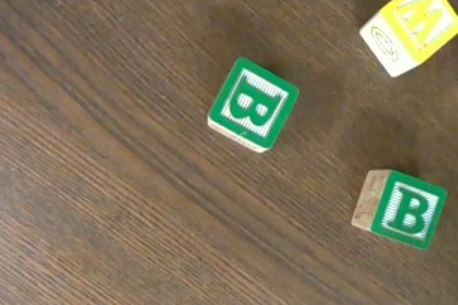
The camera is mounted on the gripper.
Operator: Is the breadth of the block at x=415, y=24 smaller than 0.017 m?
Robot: No
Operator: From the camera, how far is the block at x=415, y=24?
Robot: Roughly 0.216 m
